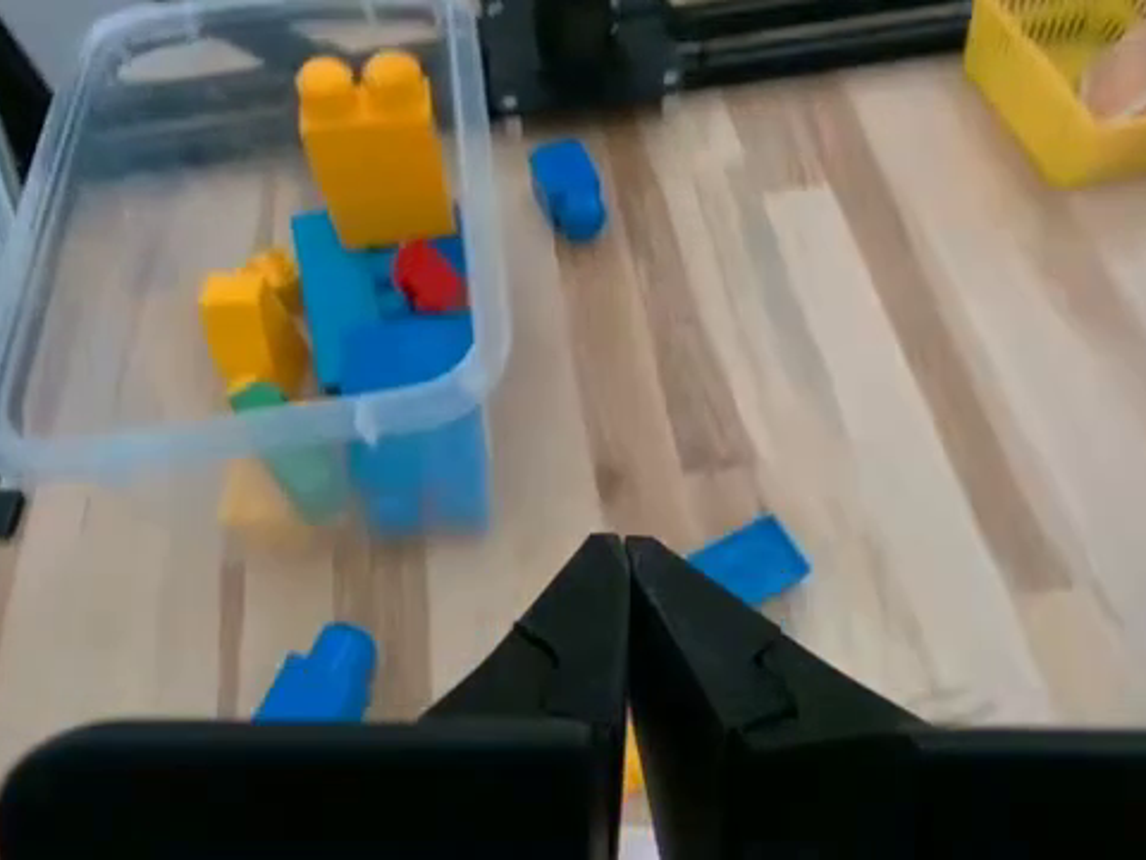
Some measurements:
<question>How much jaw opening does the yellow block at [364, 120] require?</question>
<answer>65 mm</answer>
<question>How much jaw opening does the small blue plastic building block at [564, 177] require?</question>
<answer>40 mm</answer>
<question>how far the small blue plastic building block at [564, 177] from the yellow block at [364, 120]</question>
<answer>140 mm</answer>
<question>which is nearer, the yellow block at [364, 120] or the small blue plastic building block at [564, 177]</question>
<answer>the yellow block</answer>
